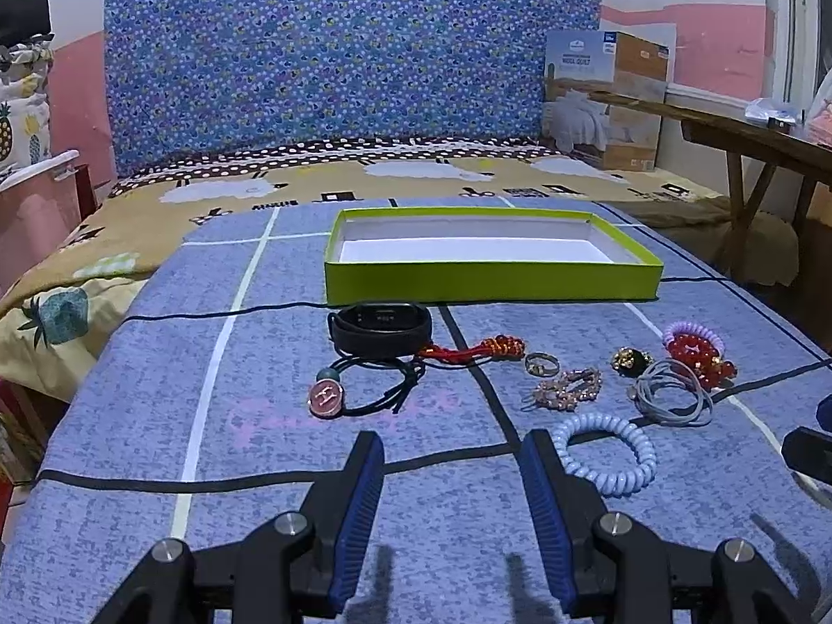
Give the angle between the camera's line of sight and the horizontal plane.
About 29°
